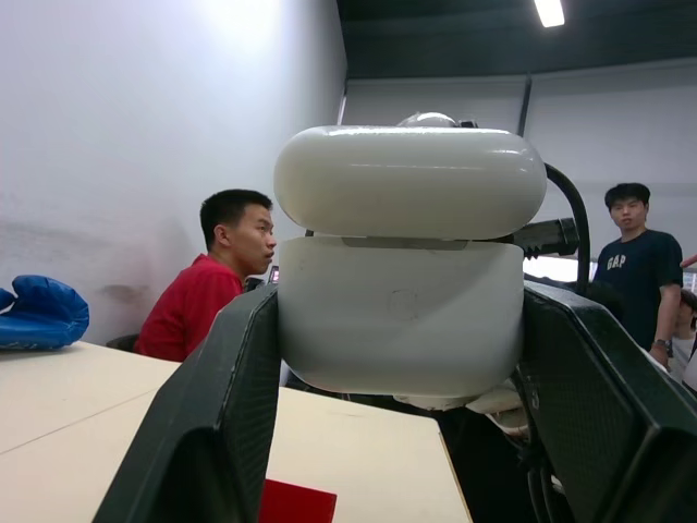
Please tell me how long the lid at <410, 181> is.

0.05 metres

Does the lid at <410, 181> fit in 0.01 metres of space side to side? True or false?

false

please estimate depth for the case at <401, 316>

0.09 metres

